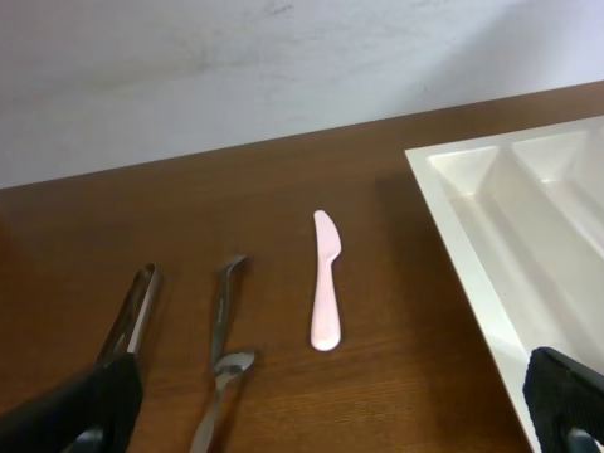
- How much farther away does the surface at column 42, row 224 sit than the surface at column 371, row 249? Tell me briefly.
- Around 17.9 cm deeper.
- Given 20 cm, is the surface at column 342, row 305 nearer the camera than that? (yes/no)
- no
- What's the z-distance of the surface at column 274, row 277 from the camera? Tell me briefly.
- About 36.6 cm.
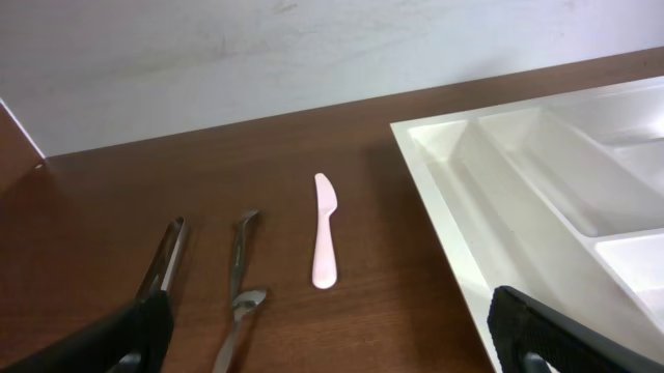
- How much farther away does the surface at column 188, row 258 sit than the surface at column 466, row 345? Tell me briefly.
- Around 11.5 cm deeper.
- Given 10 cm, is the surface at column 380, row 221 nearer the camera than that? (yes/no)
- no
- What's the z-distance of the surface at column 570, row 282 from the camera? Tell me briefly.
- About 24.1 cm.
